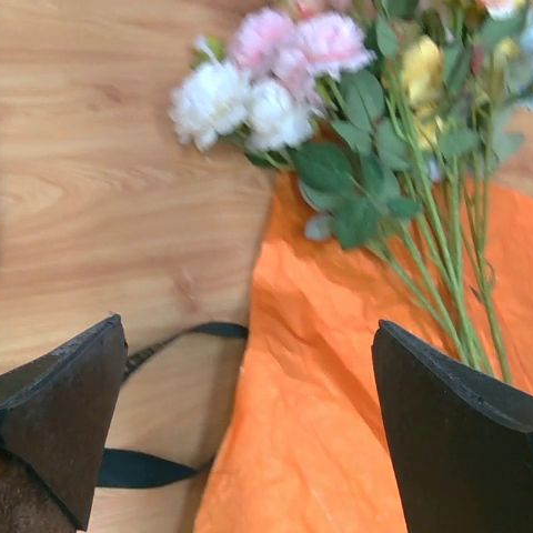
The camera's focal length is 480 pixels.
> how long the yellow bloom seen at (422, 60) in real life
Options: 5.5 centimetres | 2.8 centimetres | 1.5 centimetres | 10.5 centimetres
5.5 centimetres
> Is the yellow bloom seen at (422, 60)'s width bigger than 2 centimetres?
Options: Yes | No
Yes
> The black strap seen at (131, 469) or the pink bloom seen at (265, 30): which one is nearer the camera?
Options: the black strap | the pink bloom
the black strap
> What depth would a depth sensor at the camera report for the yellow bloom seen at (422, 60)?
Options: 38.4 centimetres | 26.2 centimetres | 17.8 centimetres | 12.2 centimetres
38.4 centimetres
